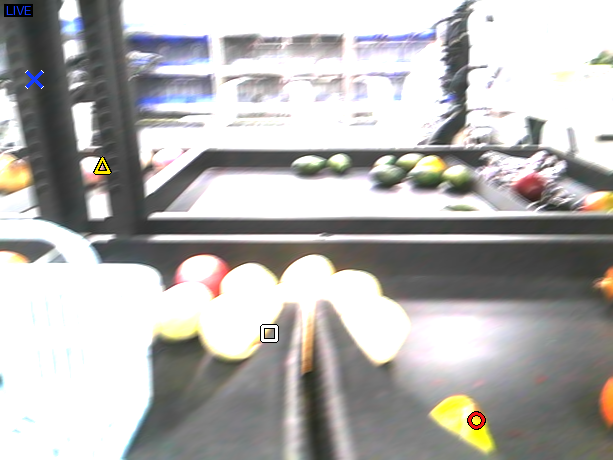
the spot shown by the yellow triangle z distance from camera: 32.2 inches
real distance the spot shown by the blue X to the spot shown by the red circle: 32.0 inches
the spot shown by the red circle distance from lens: 15.6 inches
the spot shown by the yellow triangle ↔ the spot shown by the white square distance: 31.8 inches
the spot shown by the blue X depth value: 31.3 inches
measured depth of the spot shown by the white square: 3.7 inches
